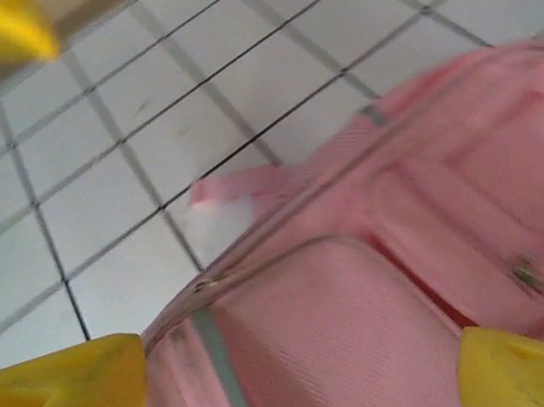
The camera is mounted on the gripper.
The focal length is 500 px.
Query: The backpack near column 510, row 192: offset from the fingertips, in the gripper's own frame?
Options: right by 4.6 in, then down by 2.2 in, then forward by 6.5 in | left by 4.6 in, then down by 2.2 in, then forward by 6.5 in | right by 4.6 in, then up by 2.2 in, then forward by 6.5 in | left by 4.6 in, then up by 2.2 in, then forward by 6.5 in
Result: right by 4.6 in, then down by 2.2 in, then forward by 6.5 in
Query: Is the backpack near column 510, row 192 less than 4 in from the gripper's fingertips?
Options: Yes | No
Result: No
